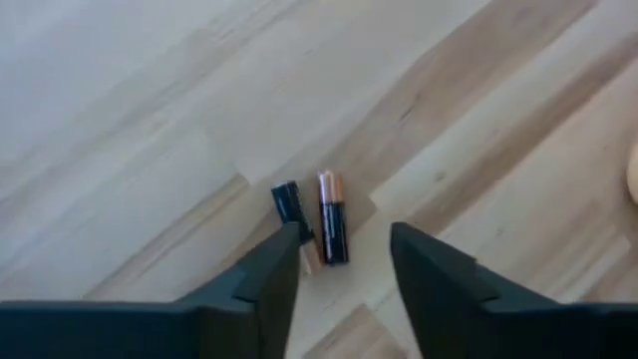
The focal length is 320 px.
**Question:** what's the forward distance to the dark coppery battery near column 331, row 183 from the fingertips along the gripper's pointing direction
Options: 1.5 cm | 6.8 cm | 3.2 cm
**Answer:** 6.8 cm

